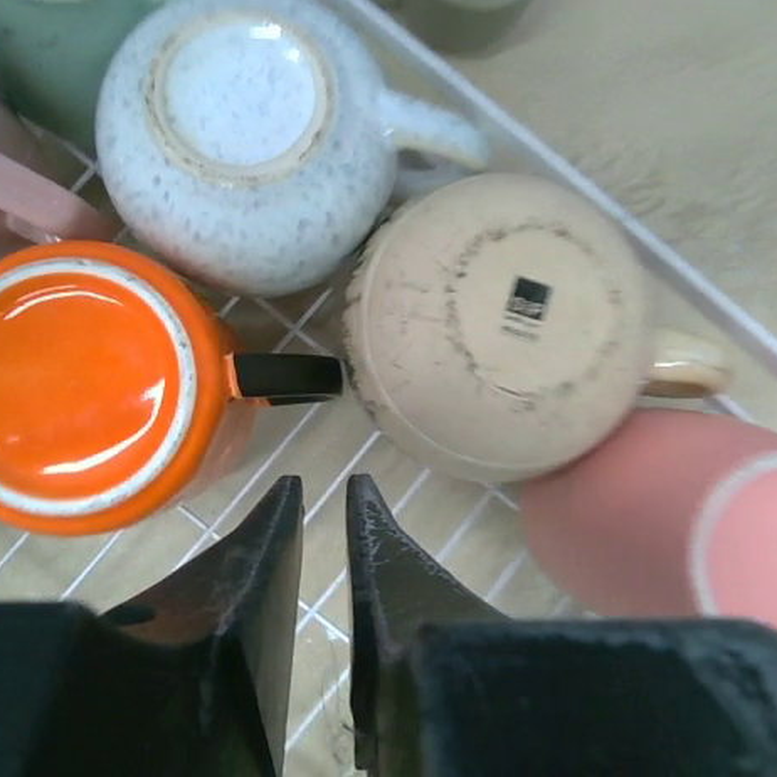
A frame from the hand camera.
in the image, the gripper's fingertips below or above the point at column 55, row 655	Above
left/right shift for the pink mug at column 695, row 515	Right: 9.6 cm
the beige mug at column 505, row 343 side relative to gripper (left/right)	Right
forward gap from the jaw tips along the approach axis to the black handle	5.4 cm
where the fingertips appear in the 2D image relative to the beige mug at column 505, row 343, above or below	Below
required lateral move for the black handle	Left
